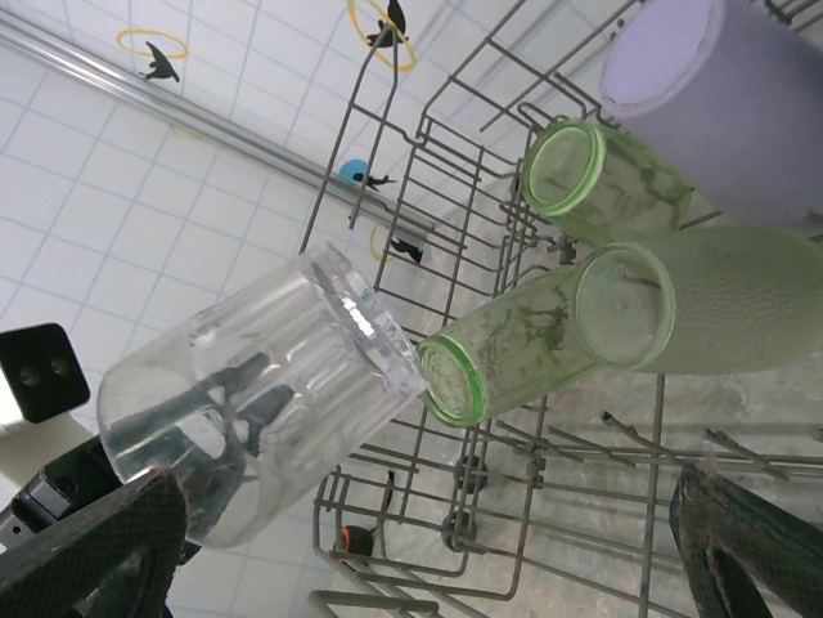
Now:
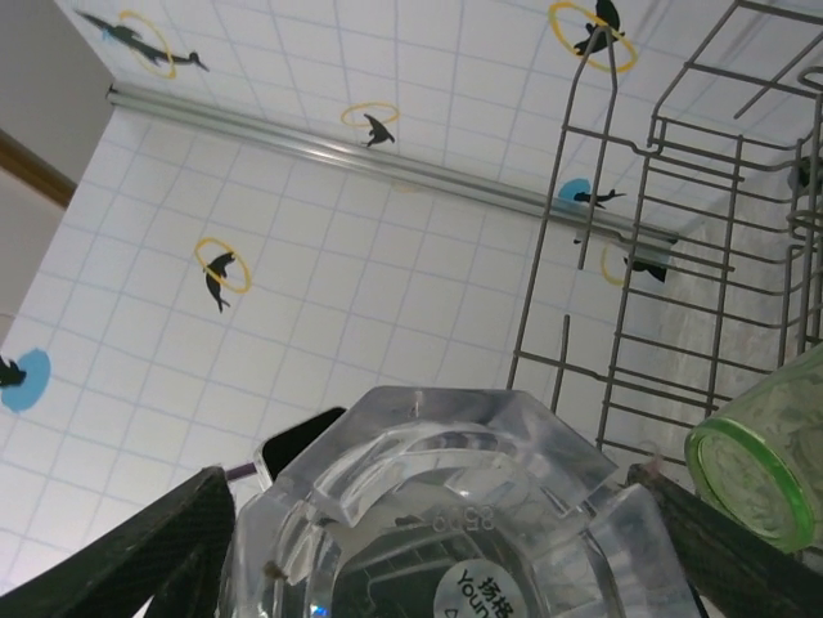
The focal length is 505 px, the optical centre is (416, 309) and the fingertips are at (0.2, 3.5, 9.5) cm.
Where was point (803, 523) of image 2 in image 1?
[479, 406]
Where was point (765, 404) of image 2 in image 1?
[468, 325]
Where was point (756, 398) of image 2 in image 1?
[464, 321]
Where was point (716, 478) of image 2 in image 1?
[433, 381]
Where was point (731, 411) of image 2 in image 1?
[447, 330]
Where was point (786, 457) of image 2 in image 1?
[475, 359]
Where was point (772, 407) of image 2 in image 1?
[472, 326]
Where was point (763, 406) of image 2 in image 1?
[467, 326]
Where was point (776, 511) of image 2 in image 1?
[464, 400]
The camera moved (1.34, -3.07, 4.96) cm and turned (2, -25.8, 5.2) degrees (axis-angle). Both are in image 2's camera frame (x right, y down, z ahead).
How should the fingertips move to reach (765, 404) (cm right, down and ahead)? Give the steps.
Same point in image 1: (468, 325)
Lens distortion: small
Without the rotation = (468, 325) rotated by (-2, 25.8, -5.2) degrees = (730, 330)
Disparity in y = 330 - 404 = -74 px
Pixels from centre = 330 - 309 = 21 px
Depth = (focal length * move down - pixels from centre * move ahead) / disparity = (505 * (-3.07) - 21 * 4.96) / (-74) = (-1550.35 - 104.16) / (-74) = -1654.51 / (-74) = 22.4 cm
Right of the camera ≈ 15.8 cm
Down from the camera ≈ 4.3 cm
Offset = (right, down, depth) - fingertips = (15.8, 4.3, 22.4) - (0.2, 3.5, 9.5) = (15.6, 0.8, 12.9) cm
Between the fingers? no
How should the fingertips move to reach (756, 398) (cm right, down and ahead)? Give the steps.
Same point in image 1: (464, 321)
Lens distortion: small
Without the rotation = (464, 321) rotated by (-2, 25.8, -5.2) degrees = (724, 326)
Disparity in y = 326 - 398 = -72 px
Pixels from centre = 326 - 309 = 17 px
Depth = (focal length * move down - pixels from centre * move ahead) / disparity = (505 * (-3.07) - 17 * 4.96) / (-72) = (-1550.35 - 84.32) / (-72) = -1634.67 / (-72) = 22.7 cm
Right of the camera ≈ 15.5 cm
Down from the camera ≈ 4.0 cm
Offset = (right, down, depth) - fingertips = (15.5, 4.0, 22.7) - (0.2, 3.5, 9.5) = (15.3, 0.5, 13.2) cm
Between the fingers? no
